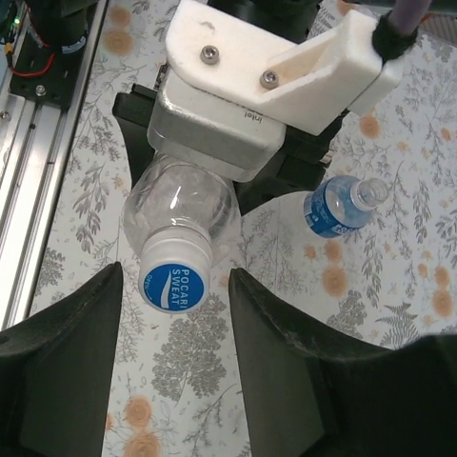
Need depth of the bottle cap @ x=176, y=252 from the camera. A rough figure will do. Use a full sentence.
The camera sees the bottle cap @ x=176, y=252 at a depth of 15 cm.
